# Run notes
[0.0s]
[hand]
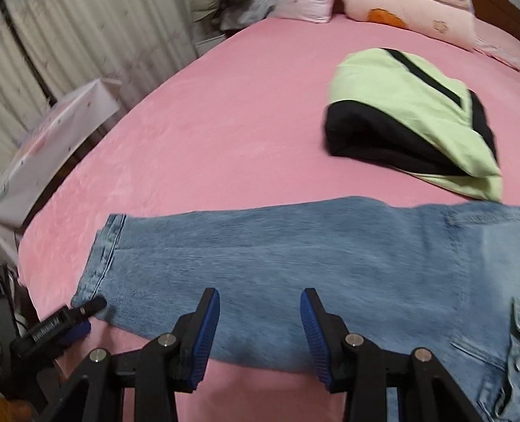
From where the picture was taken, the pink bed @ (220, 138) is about 16 inches away.
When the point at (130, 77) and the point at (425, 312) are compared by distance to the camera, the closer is the point at (425, 312).
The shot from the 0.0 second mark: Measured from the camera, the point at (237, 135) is 15 inches away.
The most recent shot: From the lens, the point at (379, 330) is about 6 inches away.
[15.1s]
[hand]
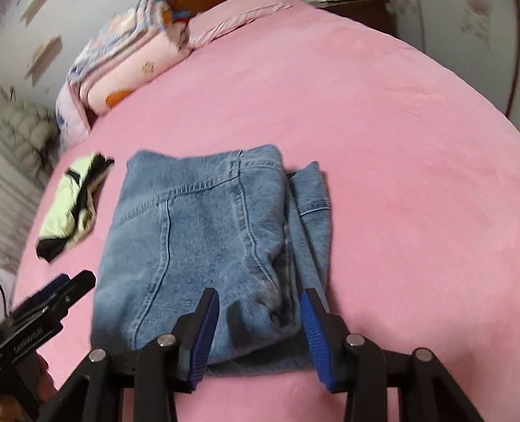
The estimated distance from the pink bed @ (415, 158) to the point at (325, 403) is 11 inches.
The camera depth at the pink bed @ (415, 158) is 9 inches.
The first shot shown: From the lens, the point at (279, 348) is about 7 inches away.
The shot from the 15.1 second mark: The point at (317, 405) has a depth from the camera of 6 inches.
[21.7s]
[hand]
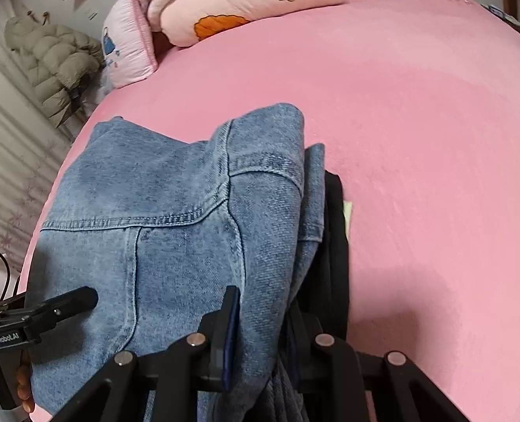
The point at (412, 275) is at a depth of 6 inches.
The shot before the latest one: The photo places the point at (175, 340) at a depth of 3 inches.
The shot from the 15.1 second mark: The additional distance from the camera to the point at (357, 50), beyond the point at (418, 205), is 10 inches.
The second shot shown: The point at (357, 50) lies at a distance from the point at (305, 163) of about 16 inches.
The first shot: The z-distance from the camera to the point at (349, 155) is 12 inches.
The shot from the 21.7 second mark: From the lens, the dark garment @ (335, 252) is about 6 inches away.
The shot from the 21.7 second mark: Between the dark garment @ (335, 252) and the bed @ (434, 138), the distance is 7 inches.
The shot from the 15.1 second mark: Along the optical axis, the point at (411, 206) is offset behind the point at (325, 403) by 3 inches.
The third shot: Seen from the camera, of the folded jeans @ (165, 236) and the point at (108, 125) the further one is the point at (108, 125).
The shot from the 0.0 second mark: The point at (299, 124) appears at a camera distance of 15 inches.
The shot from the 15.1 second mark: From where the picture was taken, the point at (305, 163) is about 12 inches away.
